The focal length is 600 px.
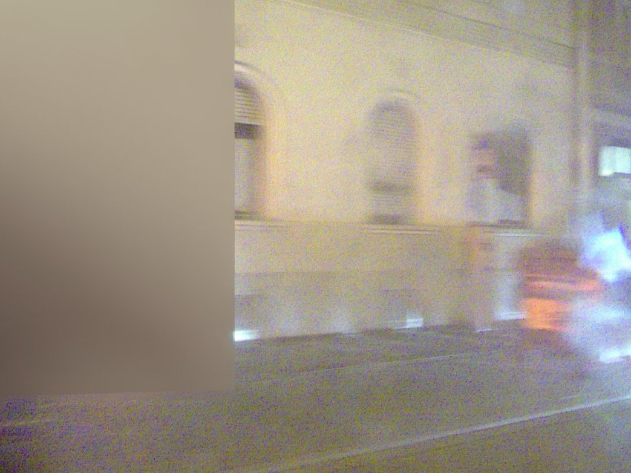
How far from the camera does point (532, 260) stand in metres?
6.96

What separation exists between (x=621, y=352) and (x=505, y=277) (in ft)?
14.2

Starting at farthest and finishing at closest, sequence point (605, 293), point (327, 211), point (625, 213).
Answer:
point (625, 213) → point (327, 211) → point (605, 293)

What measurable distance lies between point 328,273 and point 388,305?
1257 mm

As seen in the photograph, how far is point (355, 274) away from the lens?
9166 mm

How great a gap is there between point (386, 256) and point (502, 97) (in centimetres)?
392

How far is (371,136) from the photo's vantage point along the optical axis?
9777 mm

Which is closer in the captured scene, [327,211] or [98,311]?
[98,311]

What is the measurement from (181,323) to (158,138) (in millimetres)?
2328

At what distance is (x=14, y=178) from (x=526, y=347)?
6.38m

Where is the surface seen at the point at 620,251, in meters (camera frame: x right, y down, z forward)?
(3.21, 0.15, 6.32)

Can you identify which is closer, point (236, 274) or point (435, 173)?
point (236, 274)

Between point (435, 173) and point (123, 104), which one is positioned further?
point (435, 173)

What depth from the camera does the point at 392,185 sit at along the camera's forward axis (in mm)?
10059

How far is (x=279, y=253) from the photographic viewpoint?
28.1ft

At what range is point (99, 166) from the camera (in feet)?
23.8

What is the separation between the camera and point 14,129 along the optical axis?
6.80 metres

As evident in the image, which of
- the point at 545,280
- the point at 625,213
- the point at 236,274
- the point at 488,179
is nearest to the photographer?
the point at 545,280

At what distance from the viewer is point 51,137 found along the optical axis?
6967 mm

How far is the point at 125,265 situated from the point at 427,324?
4.95m

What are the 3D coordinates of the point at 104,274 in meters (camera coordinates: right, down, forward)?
(-2.58, 0.45, 7.24)

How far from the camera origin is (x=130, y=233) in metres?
7.45

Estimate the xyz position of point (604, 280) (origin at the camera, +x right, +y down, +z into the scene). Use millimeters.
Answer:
(3050, 450, 6332)
